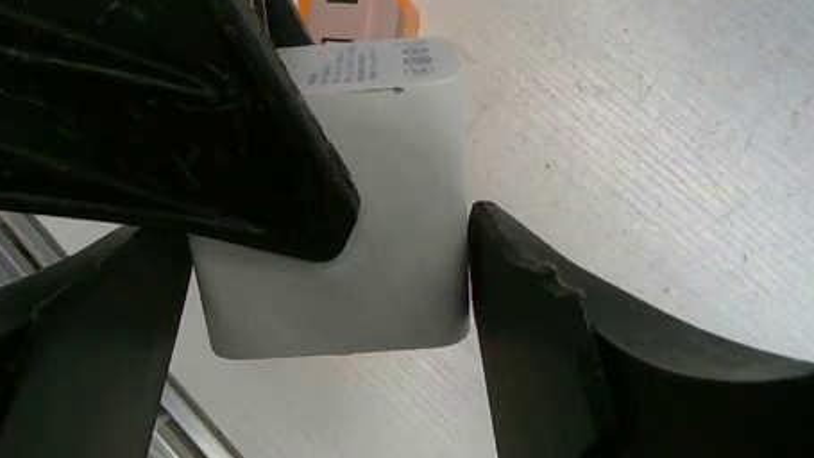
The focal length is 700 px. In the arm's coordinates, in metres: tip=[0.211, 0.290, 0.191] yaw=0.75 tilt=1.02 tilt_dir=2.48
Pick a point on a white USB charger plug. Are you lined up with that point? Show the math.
White USB charger plug: pixel (387, 106)
Spot straight below the gripper: (328, 217)
Error right in the picture ≈ 0.018 m
Error up in the picture ≈ 0.019 m
Picture right, in the arm's axes = (cos(yaw), sin(yaw)) = (cos(0.75), sin(0.75)) = (0.732, 0.682)
Picture up, in the arm's axes = (-sin(yaw), cos(yaw)) = (-0.682, 0.732)
Move = error right × picture right + error up × picture up = 0.018 × (0.732, 0.682) + 0.019 × (-0.682, 0.732) = (0.000, 0.026) m
New position = tip + move = (0.211, 0.290) + (0.000, 0.026) = (0.211, 0.316) m
Distance to move = √(0.000² + 0.026²) = 0.026 m
Lined up (within 0.02 m)? 0.026 ≥ 0.02, so no
